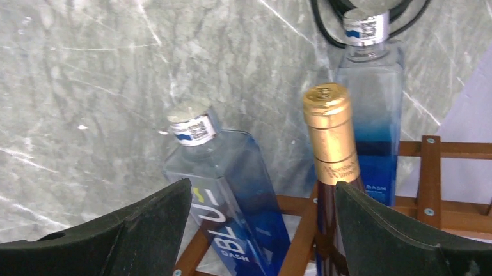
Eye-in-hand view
(1) To blur out the part of the wine rack @ column 491, row 220 for privacy, which half of the image should I blur, right or left? Answer in JSON.
Solution: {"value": "right"}
(2) Which border of the frame, right or left, lies nearest the wine bottle @ column 325, row 99? Answer in JSON.
Solution: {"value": "right"}
